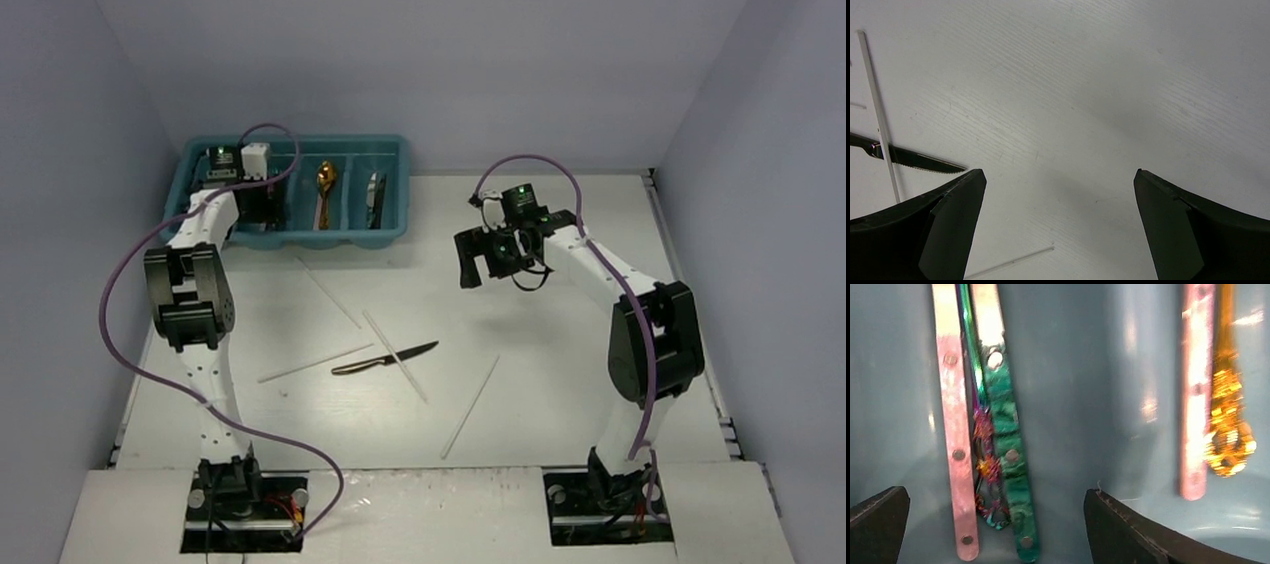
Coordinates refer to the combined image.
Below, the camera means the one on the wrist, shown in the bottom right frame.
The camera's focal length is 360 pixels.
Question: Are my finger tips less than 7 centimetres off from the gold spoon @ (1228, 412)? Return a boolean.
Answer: False

